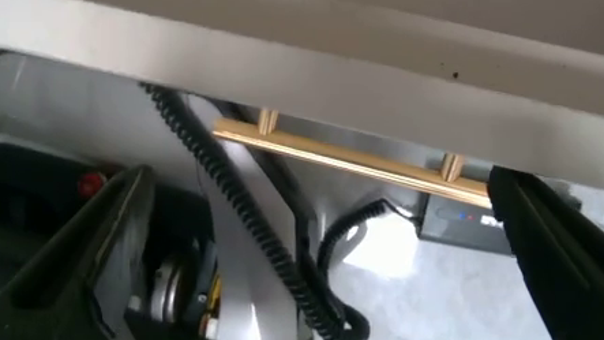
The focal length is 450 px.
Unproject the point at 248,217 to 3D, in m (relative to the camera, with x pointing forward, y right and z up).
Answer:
(0.458, -0.055, -0.050)

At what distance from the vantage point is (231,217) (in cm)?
47.0

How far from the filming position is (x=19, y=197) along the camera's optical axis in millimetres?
494

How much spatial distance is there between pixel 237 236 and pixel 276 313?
0.097 meters

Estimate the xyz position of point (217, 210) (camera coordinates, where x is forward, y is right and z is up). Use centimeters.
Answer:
(47.1, -9.0, -4.4)

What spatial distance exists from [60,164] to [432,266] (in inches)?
22.75

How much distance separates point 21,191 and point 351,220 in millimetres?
475

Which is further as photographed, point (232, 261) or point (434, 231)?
point (434, 231)

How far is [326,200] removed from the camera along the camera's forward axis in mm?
740

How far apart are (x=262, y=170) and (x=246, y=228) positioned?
2.54 inches

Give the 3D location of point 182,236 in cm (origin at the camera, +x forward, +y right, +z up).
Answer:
(50.0, -13.6, -7.6)

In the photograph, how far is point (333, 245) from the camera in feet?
2.505

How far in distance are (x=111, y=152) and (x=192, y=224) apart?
12.0 centimetres

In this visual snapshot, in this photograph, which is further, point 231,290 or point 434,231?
point 434,231

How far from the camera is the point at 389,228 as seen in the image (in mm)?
737

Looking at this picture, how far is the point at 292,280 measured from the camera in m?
0.472

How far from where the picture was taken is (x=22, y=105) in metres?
0.487

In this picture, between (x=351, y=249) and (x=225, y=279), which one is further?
(x=351, y=249)

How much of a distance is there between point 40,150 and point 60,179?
0.144 feet

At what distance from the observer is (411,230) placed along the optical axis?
731 mm

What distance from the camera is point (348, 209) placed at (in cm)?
74.0
